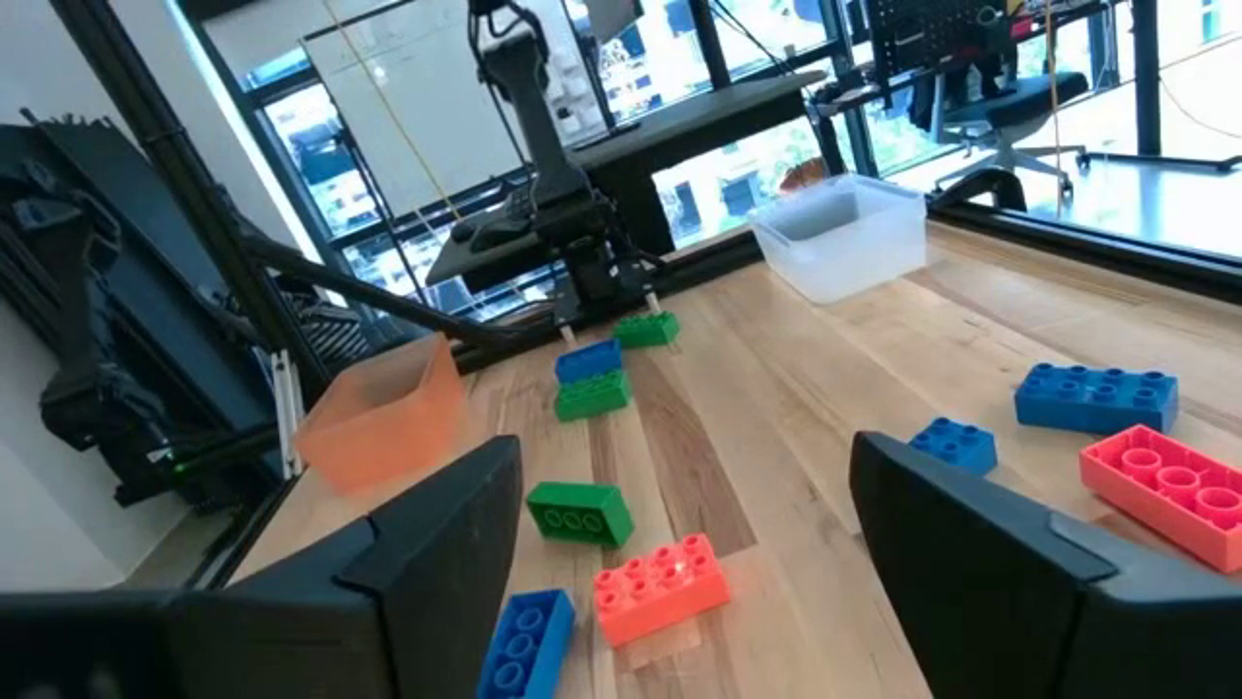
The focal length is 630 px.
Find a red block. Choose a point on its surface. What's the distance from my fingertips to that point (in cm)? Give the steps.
Where the fingertips would meet: at (693, 459), depth ≈ 10.9 cm
Red block: at (666, 585), depth ≈ 31.1 cm
Ahead = object depth - fingertip depth = 31.1 - 10.9 = 20.2 cm
Right of the fingertips ≈ 0.6 cm
Down from the fingertips ≈ 9.7 cm
Total distance = √(ahead² + right² + down²) = √(20.2² + 0.6² + 9.7²) = 22.4 cm
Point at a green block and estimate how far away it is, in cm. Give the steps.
Location: (579, 511)
Edge pixels: (577, 541), (583, 485)
Span in pixels = √((583 - 577)² + (541 - 485)²) = 56 px
Actual span ≈ 3.6 cm
Depth = focal length · actual span / span in pixels = 630 · 3.6 / 56 = 40.5 cm
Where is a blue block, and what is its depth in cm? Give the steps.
Location: (1079, 399)
Edge pixels: (1094, 431), (1098, 371)
Span in pixels = √((1098 - 1094)² + (431 - 371)²) = 60 px
Actual span ≈ 3.3 cm
Depth = focal length · actual span / span in pixels = 630 · 3.3 / 60 = 34.6 cm
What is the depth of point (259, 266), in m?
0.696
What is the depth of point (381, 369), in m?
0.712
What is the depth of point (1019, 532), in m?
0.068
